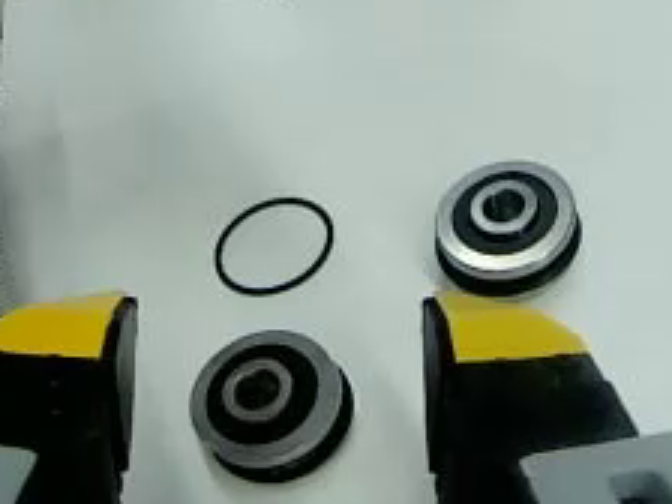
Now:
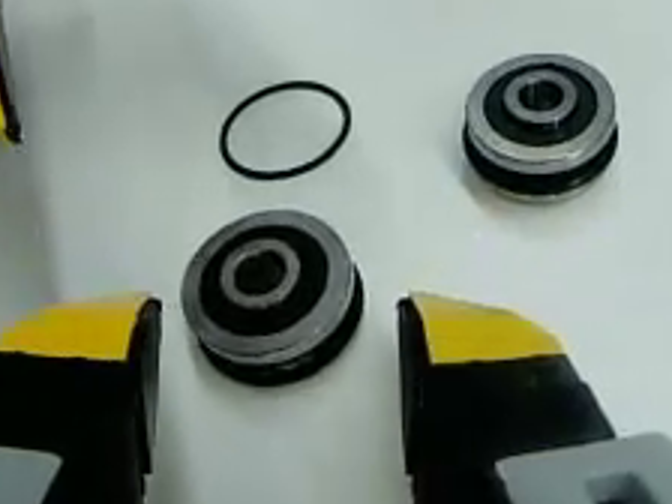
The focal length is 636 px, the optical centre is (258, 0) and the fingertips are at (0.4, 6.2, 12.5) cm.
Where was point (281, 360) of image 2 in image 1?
[283, 462]
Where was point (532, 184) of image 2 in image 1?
[502, 287]
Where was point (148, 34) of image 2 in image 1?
[133, 149]
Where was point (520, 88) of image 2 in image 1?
[484, 200]
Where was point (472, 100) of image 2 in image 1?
[441, 213]
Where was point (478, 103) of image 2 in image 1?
[447, 216]
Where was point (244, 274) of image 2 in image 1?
[243, 392]
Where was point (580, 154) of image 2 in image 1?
[545, 255]
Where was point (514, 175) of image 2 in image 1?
[484, 282]
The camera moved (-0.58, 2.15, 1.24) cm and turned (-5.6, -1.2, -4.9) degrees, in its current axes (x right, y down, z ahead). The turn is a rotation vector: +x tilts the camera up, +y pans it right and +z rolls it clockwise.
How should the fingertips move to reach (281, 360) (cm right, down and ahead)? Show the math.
In image 1: (283, 462)
Lens distortion: too large to triangulate
Depth ≈ 12.2 cm
Right of the camera ≈ 0.5 cm
Down from the camera ≈ 7.8 cm
From the fingertips = (right, down, depth) - fingertips = (0.5, 7.8, 12.2) - (0.4, 6.2, 12.5) = (0.1, 1.6, -0.3) cm
Between the fingers? maybe
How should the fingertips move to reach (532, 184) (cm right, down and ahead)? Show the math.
In image 1: (502, 287)
Lens distortion: too large to triangulate
Depth ≈ 14.4 cm
Right of the camera ≈ 6.8 cm
Down from the camera ≈ 4.6 cm
From the fingertips = (right, down, depth) - fingertips = (6.8, 4.6, 14.4) - (0.4, 6.2, 12.5) = (6.4, -1.6, 1.9) cm
Between the fingers? no
